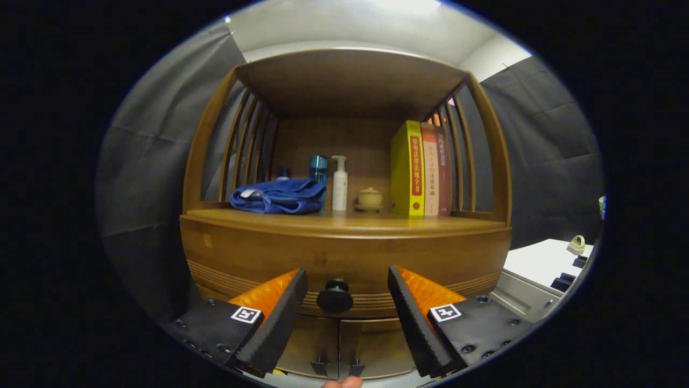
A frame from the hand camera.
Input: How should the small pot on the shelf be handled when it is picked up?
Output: Grip its body gently and keep it upright.
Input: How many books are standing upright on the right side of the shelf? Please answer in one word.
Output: Three
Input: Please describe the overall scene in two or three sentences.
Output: A wooden cabinet with an open shelf and slatted sides stands in front of the camera, with dark fabric hanging on either side. The shelf holds a blue cloth, bottles, a small pot and some books. Two gripper jaws with orange parts extend towards the cabinet from the bottom of the view.
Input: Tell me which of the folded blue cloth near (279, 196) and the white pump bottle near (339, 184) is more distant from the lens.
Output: white pump bottle
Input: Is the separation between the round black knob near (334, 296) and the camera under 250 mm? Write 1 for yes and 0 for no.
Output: 1
